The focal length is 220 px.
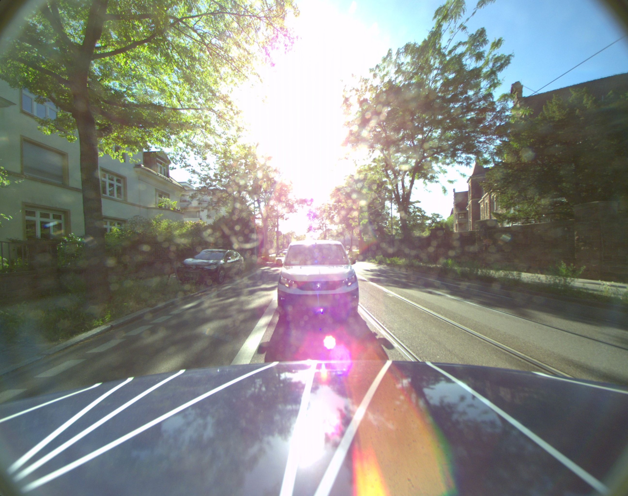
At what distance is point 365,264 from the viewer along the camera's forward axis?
826 inches

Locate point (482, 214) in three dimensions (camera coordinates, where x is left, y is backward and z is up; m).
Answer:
(-38.08, -50.16, 8.07)

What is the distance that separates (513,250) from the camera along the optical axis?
433 inches

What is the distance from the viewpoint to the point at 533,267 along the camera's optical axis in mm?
10024

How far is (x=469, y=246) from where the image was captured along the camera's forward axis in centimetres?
1395

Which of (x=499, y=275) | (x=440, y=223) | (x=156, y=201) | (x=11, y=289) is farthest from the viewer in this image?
(x=440, y=223)

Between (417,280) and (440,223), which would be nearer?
(417,280)

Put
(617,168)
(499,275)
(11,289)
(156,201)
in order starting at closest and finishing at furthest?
(11,289) < (499,275) < (617,168) < (156,201)

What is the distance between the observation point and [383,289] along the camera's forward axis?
8.70m

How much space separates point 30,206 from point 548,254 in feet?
78.4

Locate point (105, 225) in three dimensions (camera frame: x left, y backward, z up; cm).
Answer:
(1421, -1496, 172)

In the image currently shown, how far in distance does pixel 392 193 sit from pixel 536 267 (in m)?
8.51

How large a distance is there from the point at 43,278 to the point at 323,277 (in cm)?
902

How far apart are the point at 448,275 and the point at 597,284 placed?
4.49 metres

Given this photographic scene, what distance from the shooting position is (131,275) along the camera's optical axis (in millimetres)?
10347

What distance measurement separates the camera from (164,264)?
1282 centimetres

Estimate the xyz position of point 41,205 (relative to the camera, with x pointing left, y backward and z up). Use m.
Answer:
(13.84, -11.15, 2.24)

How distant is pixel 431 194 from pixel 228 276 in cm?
1714

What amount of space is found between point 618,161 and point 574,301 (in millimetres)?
10361

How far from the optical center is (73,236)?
12.6 meters

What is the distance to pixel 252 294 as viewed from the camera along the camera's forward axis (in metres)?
8.38

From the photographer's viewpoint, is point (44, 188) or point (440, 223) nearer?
point (44, 188)

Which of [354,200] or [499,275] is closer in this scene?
[499,275]
